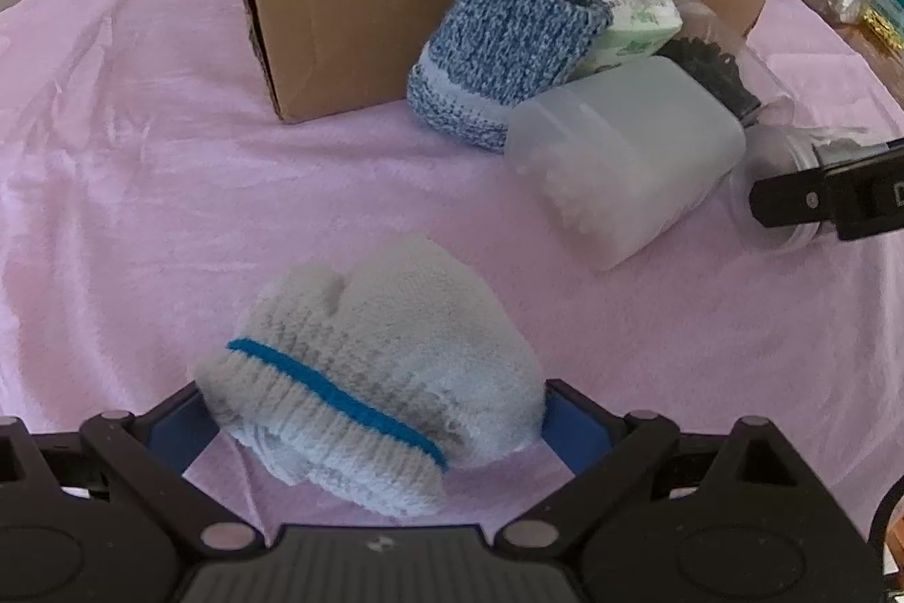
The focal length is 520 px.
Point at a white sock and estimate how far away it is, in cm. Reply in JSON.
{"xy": [379, 379], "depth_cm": 12.0}
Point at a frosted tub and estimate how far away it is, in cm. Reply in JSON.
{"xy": [628, 158], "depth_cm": 15.4}
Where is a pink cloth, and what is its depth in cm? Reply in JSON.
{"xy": [75, 185], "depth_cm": 20.7}
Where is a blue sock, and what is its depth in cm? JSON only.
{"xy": [497, 54], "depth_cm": 16.5}
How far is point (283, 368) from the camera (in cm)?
11.9
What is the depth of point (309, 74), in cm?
19.7
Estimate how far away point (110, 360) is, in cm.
16.4
